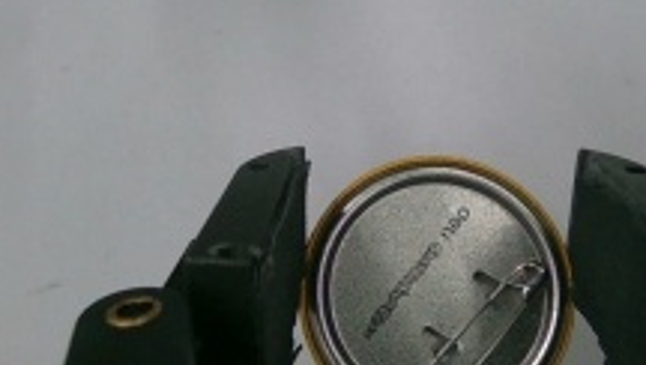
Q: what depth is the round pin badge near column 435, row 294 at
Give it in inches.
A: around 3.4 inches
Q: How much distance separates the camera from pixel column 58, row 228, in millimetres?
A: around 158 millimetres
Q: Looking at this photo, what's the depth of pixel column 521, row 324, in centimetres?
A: around 8.4 centimetres
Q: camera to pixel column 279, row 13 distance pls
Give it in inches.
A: around 6.8 inches
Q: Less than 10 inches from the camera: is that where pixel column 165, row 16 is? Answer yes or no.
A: yes
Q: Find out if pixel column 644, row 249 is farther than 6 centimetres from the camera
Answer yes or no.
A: yes
